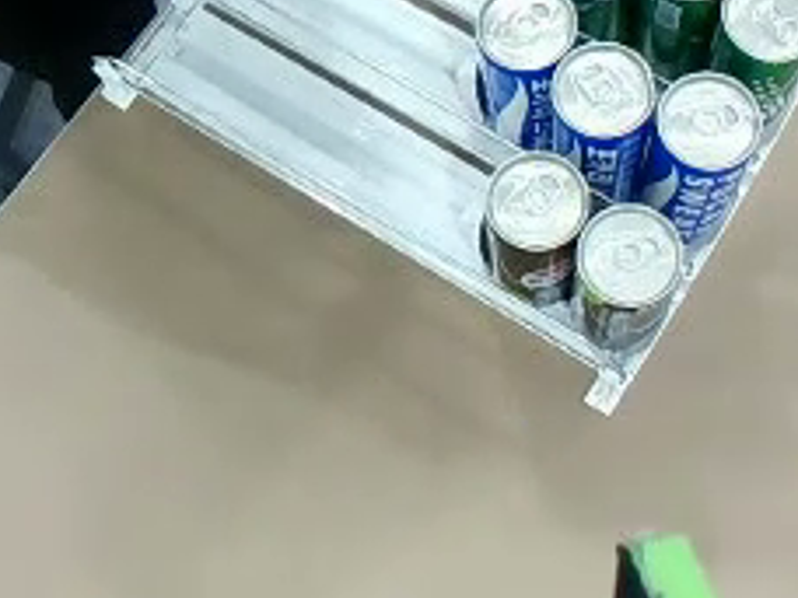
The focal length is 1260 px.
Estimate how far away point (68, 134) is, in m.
0.81
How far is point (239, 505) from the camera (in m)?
0.71
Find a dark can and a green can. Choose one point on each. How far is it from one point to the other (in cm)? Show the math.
Dark can: pixel (537, 194), depth ≈ 61.3 cm
Green can: pixel (771, 12), depth ≈ 60.1 cm
Gap in the image plane ≈ 15.3 cm
Depth gap = 61.3 − 60.1 = 1.2 cm
Total distance = √(gap in the image plane² + depth gap²) = √(15.3² + 1.2²) = 15.3 cm
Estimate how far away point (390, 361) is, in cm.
72.6
